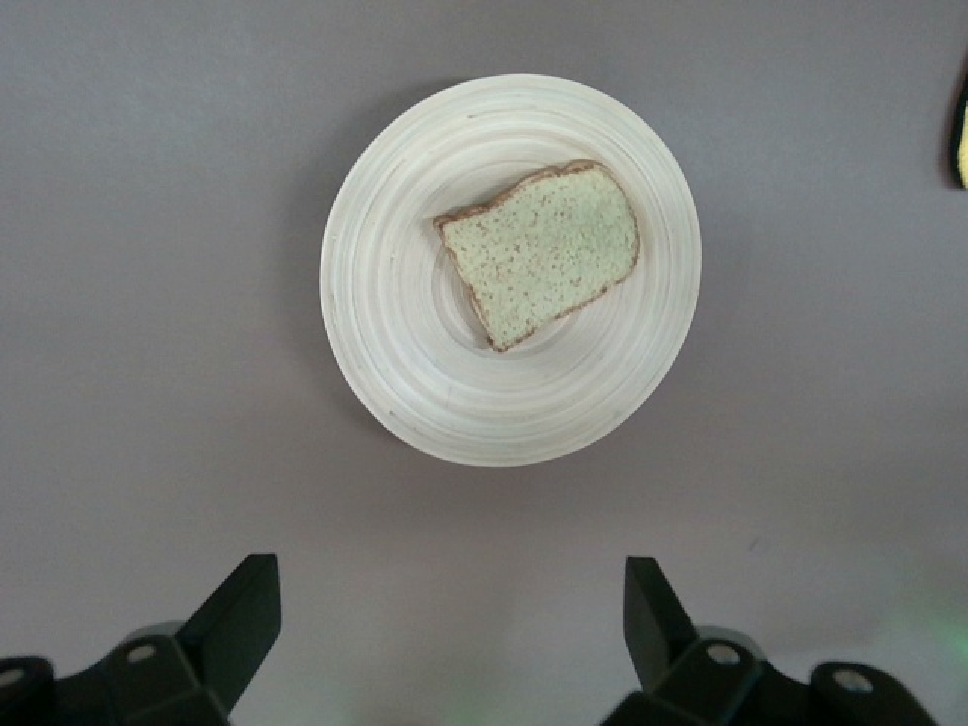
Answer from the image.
gripper-frame offset to the bread slice near (x=536, y=253)? [inches] A rough figure will do. Positive means left and up and forward. -> [-2, +5, +12]
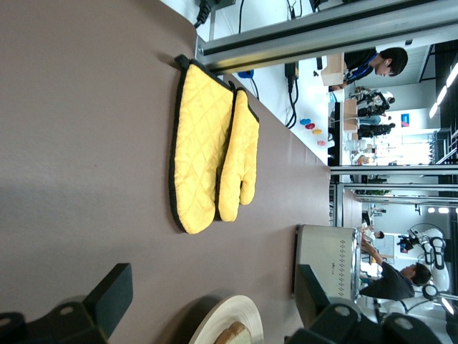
gripper-frame offset to the bread near (x=237, y=333)? [inches] A rough figure will do. Count left and up and forward as positive. -> [-1, -8, +10]
